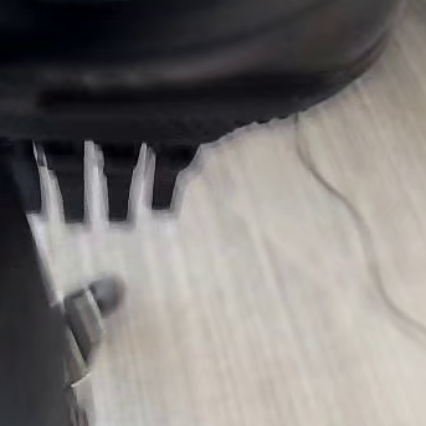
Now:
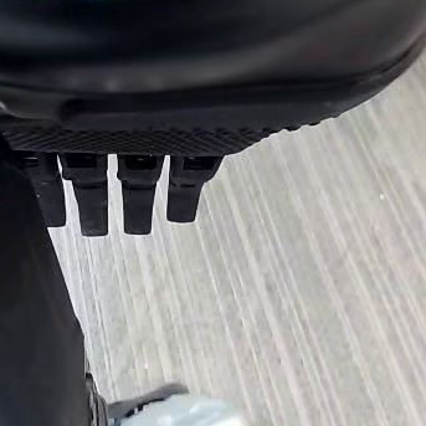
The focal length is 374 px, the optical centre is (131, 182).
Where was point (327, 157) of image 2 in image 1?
hidden
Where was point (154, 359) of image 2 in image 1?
out of view
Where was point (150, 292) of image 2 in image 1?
out of view
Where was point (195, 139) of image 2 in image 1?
on the gripper
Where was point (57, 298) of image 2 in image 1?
on the gripper
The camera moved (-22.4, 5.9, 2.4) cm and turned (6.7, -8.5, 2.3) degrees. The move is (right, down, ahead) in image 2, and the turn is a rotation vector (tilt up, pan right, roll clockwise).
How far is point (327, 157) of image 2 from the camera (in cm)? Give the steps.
In image 1: hidden, so can't triangulate
Depth by eye ~ 70.8 cm
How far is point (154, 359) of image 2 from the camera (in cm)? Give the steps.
In image 1: out of view, so can't triangulate
Depth by eye ~ 59.3 cm
